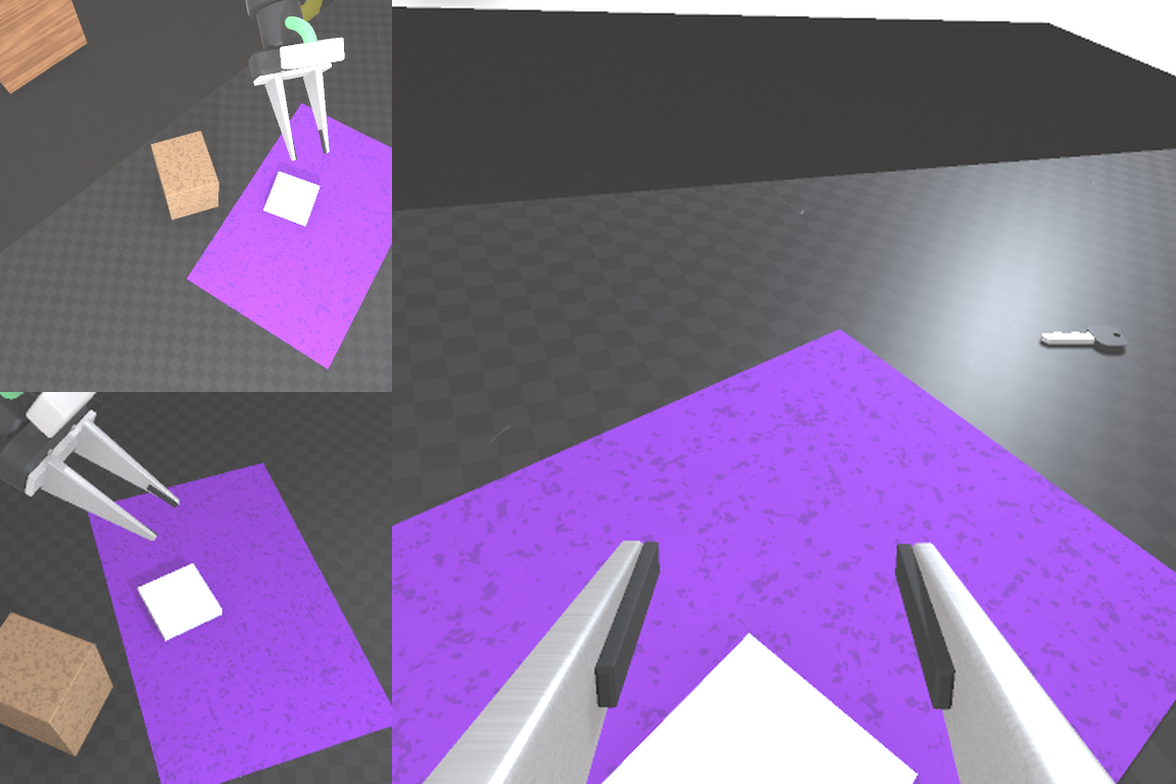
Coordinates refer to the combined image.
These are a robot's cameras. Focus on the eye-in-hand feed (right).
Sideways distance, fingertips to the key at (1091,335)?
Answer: 17.3 cm to the right
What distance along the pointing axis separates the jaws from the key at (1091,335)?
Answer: ~28.0 cm
